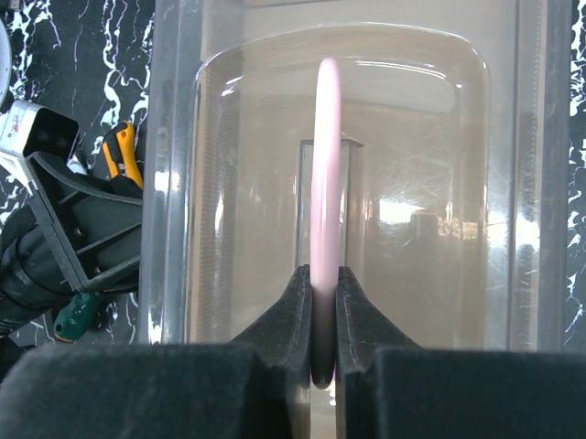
the surface at (139, 21) distance from viewpoint	463 millimeters
range to the surface at (85, 271)	264 millimeters
estimated depth of the surface at (59, 185)	281 millimeters
the surface at (390, 200) camera distance	209 millimeters
camera depth of the surface at (435, 152)	206 millimeters
the surface at (265, 181) camera depth	211 millimeters
estimated 3D distance, the surface at (390, 200) to the surface at (59, 185)	221 millimeters
the surface at (77, 389) depth (from camera)	33 millimeters
